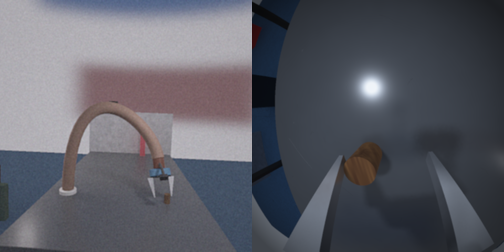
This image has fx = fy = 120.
[request] Pixel x=254, y=120 nearer to the lens than pixel x=360, y=22? Reply YES or NO.
[reply] NO.
[request] What's the distance from my viewpoint to pixel x=322, y=28? Answer in centimeters.
[reply] 13.1
[request] What is the depth value of the cylinder at x=363, y=164? Answer in centimeters.
[reply] 10.0
[request] Give me the depth of pixel x=444, y=90. Answer in centimeters.
[reply] 12.2
